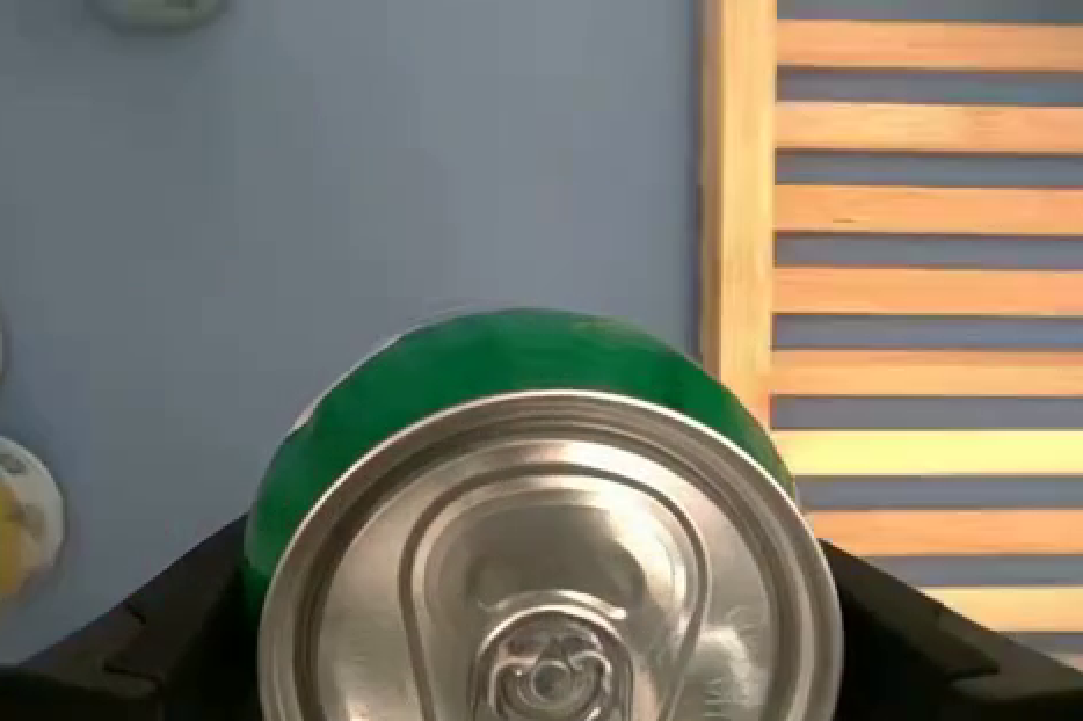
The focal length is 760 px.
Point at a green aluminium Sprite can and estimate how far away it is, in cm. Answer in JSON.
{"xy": [541, 580], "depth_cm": 7.1}
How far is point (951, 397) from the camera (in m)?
0.262
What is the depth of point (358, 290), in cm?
24.7
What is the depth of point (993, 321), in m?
0.263
